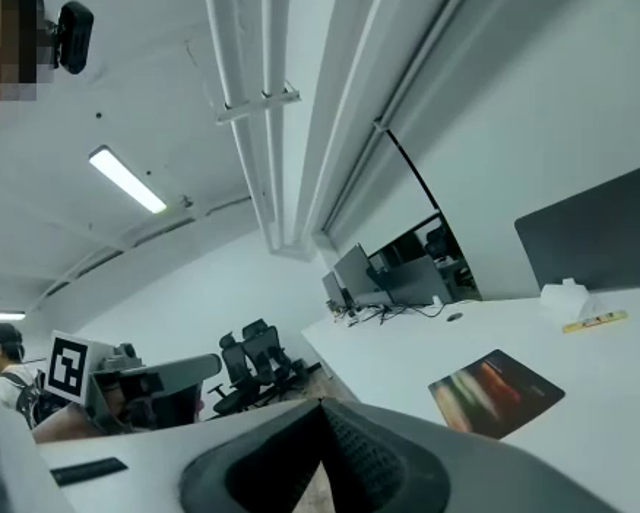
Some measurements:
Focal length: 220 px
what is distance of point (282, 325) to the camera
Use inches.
128.9 in
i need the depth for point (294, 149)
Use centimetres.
173.5 cm
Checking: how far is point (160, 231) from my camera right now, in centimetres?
348.0 cm
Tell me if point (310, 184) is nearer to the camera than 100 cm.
nope
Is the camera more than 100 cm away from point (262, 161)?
yep
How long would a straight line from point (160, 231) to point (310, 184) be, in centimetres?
312.0 cm
